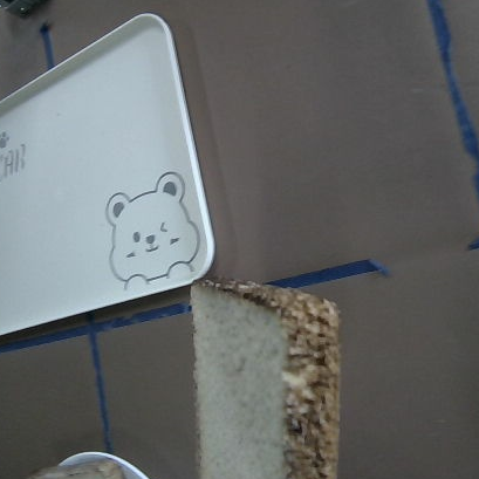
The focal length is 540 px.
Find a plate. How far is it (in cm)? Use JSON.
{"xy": [76, 198], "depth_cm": 58.1}
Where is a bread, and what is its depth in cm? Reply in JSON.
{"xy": [266, 339], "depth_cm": 12.8}
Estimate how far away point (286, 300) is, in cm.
12.5
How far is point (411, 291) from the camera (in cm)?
39.6
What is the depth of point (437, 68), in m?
0.392
